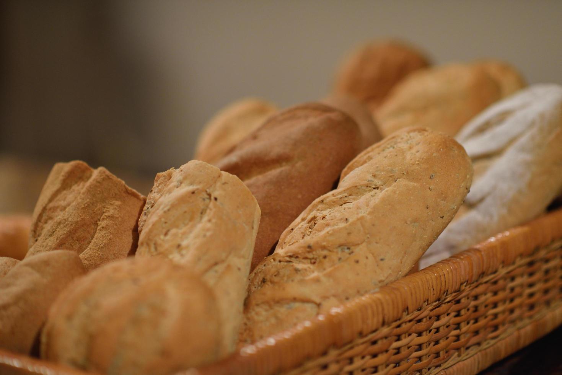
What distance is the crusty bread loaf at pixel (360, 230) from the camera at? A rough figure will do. Around 470 mm
